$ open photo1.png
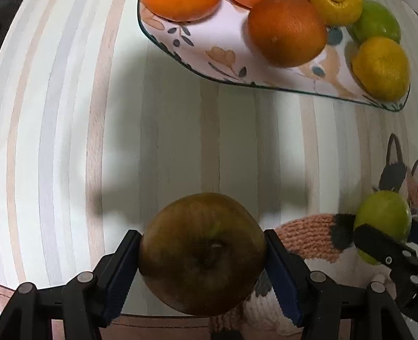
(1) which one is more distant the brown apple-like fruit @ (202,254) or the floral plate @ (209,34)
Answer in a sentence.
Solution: Between the brown apple-like fruit @ (202,254) and the floral plate @ (209,34), the one lying at greater depth is the floral plate.
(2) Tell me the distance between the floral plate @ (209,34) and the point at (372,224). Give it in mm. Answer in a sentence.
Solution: The Euclidean distance from the floral plate @ (209,34) to the point at (372,224) measures 178 millimetres.
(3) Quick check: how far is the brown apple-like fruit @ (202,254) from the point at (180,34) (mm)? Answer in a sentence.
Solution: As the crow flies, the brown apple-like fruit @ (202,254) to the point at (180,34) is 142 millimetres.
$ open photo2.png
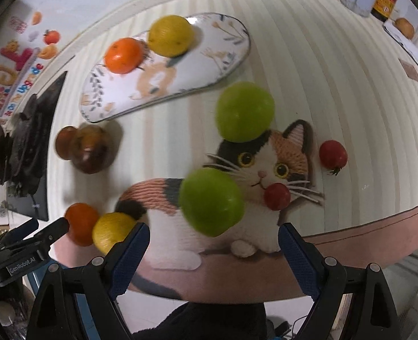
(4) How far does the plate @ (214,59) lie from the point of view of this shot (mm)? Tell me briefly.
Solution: The plate @ (214,59) appears at a camera distance of 195 millimetres.
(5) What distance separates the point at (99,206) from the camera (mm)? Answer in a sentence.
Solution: From the viewpoint of this photo, the point at (99,206) is 222 millimetres away.
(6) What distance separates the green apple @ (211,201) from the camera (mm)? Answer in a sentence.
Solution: The green apple @ (211,201) appears at a camera distance of 139 millimetres.
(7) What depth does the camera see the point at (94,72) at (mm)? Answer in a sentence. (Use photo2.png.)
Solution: The point at (94,72) appears at a camera distance of 233 millimetres.
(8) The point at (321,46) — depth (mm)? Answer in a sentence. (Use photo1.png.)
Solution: From the lens, the point at (321,46) is about 117 millimetres away.
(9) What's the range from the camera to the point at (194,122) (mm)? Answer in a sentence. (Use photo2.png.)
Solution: The estimated depth of the point at (194,122) from the camera is 199 millimetres.
